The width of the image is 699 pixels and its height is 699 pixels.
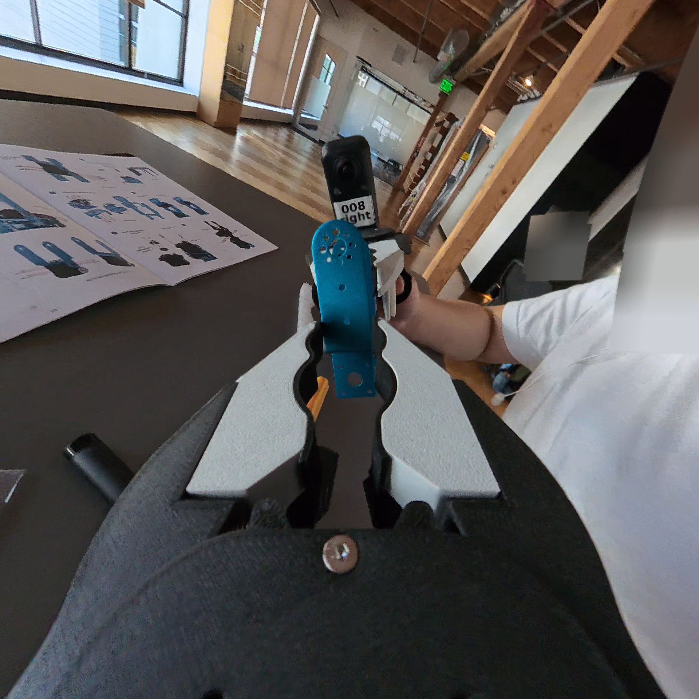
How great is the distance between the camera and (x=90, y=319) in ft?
0.784

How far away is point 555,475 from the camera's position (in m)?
0.270

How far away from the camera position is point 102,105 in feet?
11.399

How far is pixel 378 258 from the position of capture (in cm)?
21.0

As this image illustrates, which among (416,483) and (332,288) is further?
(332,288)

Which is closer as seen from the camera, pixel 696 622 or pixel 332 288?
pixel 332 288

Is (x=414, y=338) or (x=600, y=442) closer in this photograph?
(x=600, y=442)

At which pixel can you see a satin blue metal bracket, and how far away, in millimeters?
(346, 302), 138 millimeters

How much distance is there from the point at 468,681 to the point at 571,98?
9.032 feet

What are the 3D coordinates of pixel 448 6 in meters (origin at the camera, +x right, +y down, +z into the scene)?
(1.620, -5.598, 4.790)

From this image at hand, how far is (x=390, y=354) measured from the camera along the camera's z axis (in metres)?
0.107

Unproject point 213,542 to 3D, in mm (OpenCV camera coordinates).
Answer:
(-24, 34, 52)

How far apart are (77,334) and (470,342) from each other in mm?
451

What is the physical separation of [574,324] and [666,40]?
5.313 meters

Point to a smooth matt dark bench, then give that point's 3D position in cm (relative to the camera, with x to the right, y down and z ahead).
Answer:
(181, 378), at (-13.5, 2.3, 23.6)

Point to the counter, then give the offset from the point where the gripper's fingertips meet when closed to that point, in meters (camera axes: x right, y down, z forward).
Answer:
(158, 359), offset (-0.155, 0.023, 0.087)

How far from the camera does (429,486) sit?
64 mm

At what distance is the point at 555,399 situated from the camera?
0.305 m

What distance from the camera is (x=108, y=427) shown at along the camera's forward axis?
0.620ft

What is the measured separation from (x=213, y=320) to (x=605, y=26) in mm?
2714
